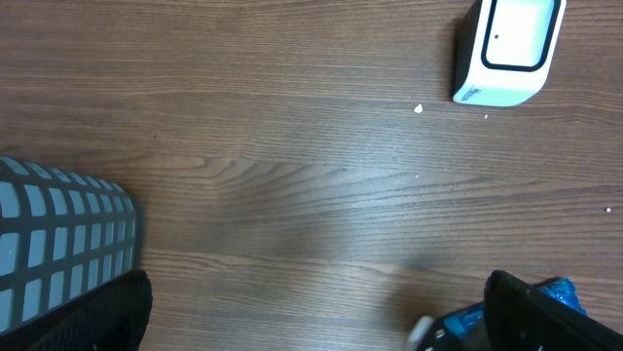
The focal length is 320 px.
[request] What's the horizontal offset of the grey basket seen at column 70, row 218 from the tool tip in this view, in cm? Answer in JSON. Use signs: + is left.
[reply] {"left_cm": 19.8}
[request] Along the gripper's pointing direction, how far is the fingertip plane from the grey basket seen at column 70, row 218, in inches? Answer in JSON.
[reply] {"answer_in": 5.6}
